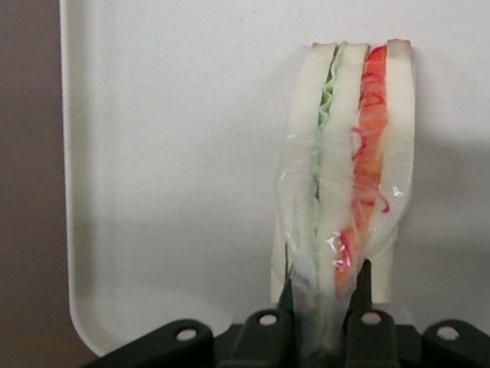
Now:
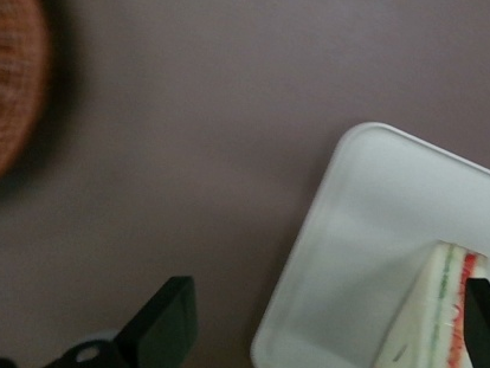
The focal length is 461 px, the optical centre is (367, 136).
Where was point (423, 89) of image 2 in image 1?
out of view
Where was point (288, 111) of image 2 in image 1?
out of view
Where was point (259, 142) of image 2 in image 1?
out of view
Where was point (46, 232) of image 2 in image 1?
out of view
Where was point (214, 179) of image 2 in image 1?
out of view
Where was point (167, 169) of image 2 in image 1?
out of view
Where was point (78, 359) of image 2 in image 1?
on the gripper
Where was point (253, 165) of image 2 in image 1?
out of view
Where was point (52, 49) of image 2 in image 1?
out of view
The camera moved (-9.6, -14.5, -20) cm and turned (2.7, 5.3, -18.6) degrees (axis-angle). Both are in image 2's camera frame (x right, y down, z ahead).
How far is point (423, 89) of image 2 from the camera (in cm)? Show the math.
In image 1: out of view, so can't triangulate
Depth: about 40.6 cm
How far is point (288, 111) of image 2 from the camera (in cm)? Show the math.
In image 1: out of view, so can't triangulate
Depth: about 40.9 cm
